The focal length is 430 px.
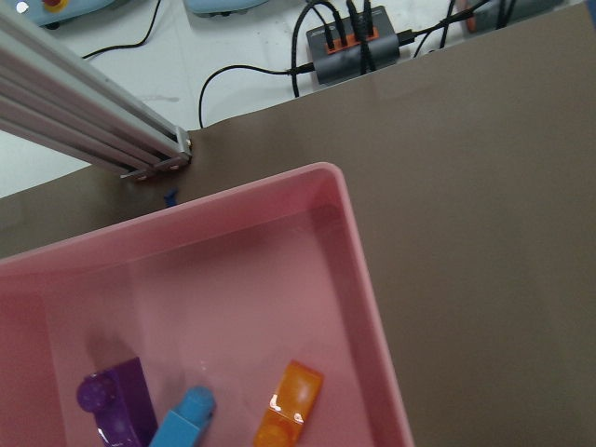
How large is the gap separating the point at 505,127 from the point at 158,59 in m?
0.421

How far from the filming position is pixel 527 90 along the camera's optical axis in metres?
0.365

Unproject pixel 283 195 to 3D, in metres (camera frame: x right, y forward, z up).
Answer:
(-0.012, 0.323, 0.020)

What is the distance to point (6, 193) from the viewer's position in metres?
0.571

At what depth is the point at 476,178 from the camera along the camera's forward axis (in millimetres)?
364

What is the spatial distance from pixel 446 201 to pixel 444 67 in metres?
0.119

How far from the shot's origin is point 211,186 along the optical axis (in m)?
0.403

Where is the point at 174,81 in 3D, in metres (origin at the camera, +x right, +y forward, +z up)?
(-0.157, 0.544, 0.178)

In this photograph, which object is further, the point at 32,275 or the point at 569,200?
the point at 32,275

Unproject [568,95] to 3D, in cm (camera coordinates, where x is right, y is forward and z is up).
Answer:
(22.5, 35.8, 10.6)

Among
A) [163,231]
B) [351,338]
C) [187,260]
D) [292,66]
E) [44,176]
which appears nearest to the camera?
[163,231]

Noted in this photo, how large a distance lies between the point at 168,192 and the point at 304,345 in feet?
0.625

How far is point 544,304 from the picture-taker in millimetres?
345

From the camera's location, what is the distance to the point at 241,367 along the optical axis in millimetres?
380

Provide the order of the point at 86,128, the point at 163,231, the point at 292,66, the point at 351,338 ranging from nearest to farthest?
the point at 86,128 < the point at 163,231 < the point at 351,338 < the point at 292,66

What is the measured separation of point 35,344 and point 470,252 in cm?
40.1

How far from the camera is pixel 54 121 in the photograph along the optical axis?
0.277 metres

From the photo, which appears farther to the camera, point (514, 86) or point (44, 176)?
point (44, 176)

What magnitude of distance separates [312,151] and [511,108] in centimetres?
17.3

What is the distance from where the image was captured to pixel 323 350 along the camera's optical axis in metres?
0.369

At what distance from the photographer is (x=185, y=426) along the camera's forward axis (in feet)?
1.136

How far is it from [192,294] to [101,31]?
0.401 metres

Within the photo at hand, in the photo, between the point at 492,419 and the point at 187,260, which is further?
the point at 187,260
